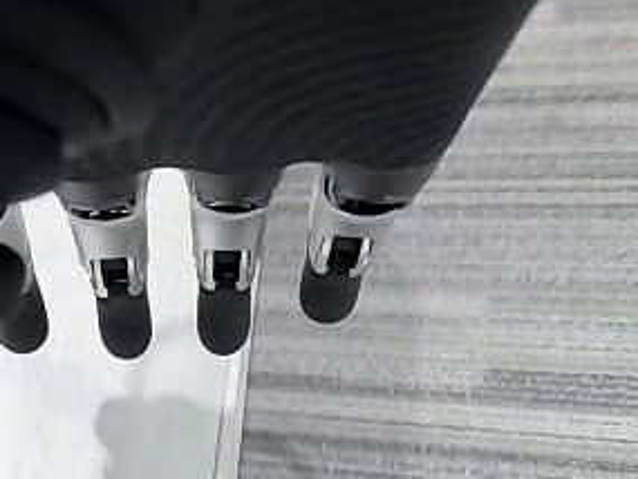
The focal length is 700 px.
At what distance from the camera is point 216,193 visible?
0.455 ft

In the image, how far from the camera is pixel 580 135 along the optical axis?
73.7cm

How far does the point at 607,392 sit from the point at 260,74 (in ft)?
2.09

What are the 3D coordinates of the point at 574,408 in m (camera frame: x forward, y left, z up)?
(0.644, -0.214, -0.147)

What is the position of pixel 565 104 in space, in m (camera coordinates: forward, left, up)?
(0.752, -0.223, 0.121)

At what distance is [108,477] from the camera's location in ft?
0.87

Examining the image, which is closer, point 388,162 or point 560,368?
point 388,162

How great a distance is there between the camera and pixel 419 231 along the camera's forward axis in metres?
0.70

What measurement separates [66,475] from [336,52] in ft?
0.80

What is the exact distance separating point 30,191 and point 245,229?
8.4 cm

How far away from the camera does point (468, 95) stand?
0.340ft

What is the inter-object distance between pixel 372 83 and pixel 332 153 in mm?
17

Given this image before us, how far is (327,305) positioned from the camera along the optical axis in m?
0.19

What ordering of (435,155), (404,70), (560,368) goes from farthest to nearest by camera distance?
(560,368), (435,155), (404,70)

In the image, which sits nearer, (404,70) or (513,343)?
(404,70)

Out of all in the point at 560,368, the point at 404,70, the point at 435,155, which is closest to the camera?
the point at 404,70

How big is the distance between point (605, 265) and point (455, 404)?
0.18 m

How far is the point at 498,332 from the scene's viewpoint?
2.157ft

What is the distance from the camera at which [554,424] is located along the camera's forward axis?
638 mm

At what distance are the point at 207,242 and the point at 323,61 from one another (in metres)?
0.08

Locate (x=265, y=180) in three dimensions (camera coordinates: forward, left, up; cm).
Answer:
(12.8, 1.0, 1.0)

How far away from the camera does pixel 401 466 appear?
2.024ft
